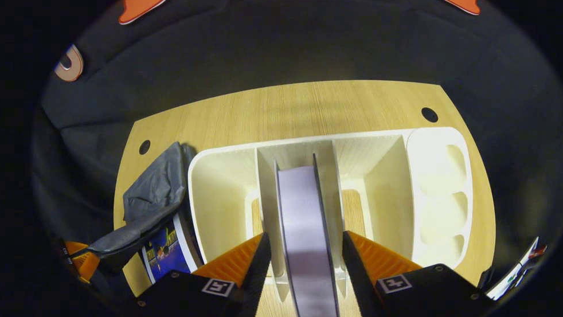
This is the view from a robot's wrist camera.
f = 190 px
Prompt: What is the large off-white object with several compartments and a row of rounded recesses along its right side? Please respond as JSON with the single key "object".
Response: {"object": "organiser tray"}

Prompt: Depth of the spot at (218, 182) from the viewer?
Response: approx. 255 millimetres

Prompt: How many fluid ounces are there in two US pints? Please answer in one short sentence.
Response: Two US pints contain 32 US fluid ounces.

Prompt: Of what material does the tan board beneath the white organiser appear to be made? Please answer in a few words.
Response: Wood or wood-effect laminate

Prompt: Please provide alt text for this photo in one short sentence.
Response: A gripper with orange and black fingers reaches towards a pale, slender object in a white compartmented organiser.

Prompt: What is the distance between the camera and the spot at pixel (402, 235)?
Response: approx. 169 millimetres

